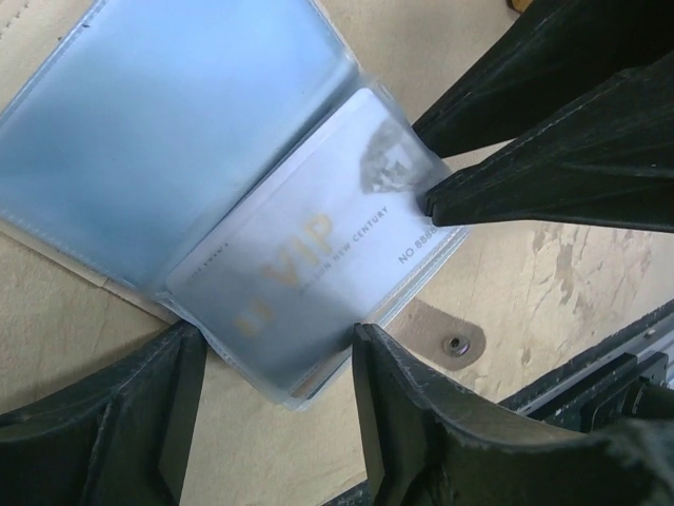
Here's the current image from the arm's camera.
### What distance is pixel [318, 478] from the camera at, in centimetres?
It's roughly 20.5 cm from the lens.

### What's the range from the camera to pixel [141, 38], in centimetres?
I'd estimate 11.4 cm.

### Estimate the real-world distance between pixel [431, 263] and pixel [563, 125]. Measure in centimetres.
Around 6.0 cm.

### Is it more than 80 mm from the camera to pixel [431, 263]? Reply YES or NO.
YES

